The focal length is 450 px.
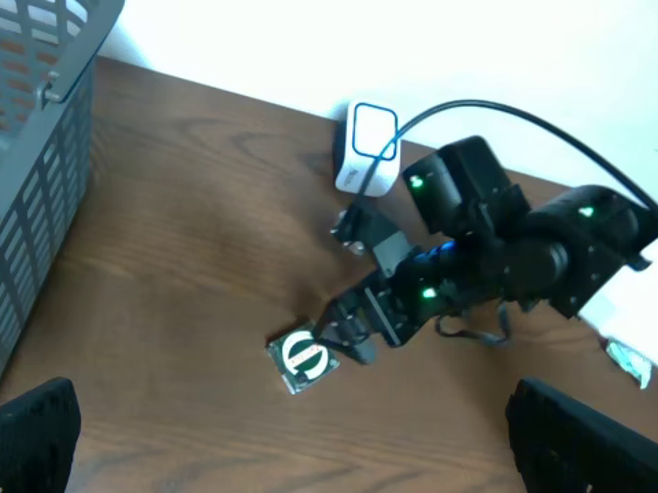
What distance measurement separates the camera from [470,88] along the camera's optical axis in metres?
0.714

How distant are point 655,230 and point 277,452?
39.7 cm

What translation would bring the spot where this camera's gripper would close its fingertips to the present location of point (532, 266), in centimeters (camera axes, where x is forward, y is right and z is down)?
(20.8, 14.2, -2.1)

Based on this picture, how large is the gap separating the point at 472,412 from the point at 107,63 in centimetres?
72.2

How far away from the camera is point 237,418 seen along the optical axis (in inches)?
18.98

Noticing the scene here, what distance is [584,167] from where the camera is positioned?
2.833ft

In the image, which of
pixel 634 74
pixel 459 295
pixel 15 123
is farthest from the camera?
pixel 634 74

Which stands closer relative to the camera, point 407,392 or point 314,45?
point 407,392

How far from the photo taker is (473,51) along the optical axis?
2.163ft

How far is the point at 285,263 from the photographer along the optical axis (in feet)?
1.956

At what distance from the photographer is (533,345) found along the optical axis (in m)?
0.683

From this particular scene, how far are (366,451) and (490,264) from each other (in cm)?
29.9

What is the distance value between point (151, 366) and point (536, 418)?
1.521 ft

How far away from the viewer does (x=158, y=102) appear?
0.649 meters

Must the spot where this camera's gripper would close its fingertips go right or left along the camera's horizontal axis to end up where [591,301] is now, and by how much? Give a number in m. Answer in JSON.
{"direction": "right", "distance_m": 0.173}

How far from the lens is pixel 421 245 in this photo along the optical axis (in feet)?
2.296

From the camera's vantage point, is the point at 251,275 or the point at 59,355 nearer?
the point at 59,355

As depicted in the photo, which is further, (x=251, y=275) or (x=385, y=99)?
(x=385, y=99)

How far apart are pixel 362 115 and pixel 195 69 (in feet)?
0.890

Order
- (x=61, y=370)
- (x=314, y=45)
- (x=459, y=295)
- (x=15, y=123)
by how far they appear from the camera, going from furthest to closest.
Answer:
(x=314, y=45) → (x=15, y=123) → (x=61, y=370) → (x=459, y=295)

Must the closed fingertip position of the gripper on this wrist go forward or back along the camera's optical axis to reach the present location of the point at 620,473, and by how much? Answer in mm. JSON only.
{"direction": "back", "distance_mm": 29}

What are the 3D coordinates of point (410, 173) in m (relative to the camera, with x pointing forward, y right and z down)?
(0.370, 0.065, -0.060)

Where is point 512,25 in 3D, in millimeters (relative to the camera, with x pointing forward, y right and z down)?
(626, 247, -301)

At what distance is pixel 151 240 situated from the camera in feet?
1.779

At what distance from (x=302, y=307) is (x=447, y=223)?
26.7cm

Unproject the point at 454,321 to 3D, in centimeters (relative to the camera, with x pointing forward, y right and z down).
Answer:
(65.3, 17.7, 10.7)

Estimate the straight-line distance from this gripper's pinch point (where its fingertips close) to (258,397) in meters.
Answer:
0.435
